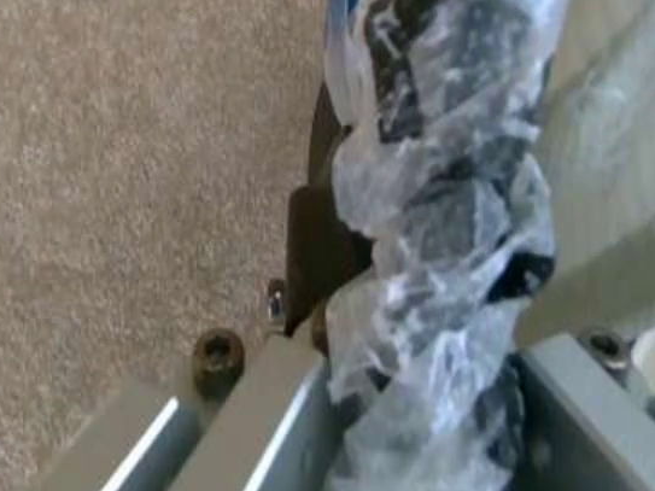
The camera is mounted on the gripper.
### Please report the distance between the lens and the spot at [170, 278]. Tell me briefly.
Along the camera's viewing axis, the spot at [170, 278] is 385 millimetres out.

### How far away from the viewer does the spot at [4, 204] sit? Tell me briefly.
The spot at [4, 204] sits 372 millimetres from the camera.

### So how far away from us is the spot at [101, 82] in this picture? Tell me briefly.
In camera coordinates, the spot at [101, 82] has a depth of 387 millimetres.

